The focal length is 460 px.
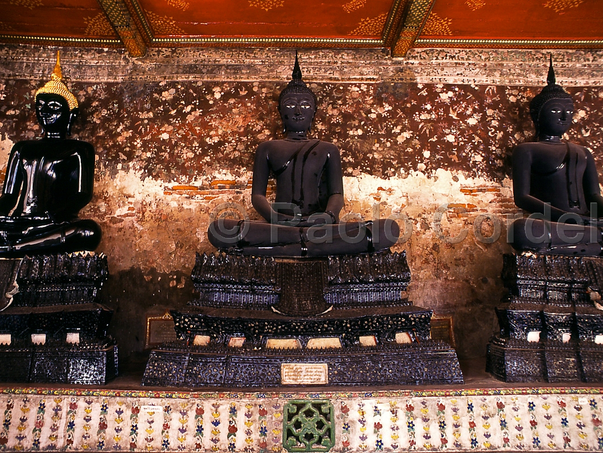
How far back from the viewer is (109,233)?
4.49m

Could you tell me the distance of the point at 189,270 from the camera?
438 centimetres

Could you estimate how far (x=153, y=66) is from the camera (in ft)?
16.2

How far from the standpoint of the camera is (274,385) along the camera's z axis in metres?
3.00

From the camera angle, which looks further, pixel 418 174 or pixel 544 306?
pixel 418 174

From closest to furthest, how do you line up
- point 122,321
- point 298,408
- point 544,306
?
point 298,408, point 544,306, point 122,321

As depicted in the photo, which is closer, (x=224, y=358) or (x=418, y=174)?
(x=224, y=358)

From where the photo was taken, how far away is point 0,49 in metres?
4.95

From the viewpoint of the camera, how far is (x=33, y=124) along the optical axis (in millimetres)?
4775

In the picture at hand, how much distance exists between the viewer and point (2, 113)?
4781mm

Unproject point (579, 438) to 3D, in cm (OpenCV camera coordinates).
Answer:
(168, 128, 282)

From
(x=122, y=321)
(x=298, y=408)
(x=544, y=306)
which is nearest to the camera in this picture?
(x=298, y=408)

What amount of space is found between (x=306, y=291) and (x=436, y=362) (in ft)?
3.30

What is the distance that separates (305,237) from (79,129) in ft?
9.44

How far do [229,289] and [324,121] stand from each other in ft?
7.46

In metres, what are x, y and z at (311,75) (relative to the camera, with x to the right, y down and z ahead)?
(0.11, -1.60, 4.92)

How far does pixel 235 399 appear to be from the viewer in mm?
2797

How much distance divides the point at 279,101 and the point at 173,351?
8.36ft

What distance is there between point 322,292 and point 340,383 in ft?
2.13

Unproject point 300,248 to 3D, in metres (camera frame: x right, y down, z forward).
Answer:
(-0.01, 0.17, 3.57)

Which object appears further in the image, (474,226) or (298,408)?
(474,226)

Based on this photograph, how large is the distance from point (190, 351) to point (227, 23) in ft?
10.8

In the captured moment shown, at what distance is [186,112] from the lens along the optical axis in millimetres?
4803
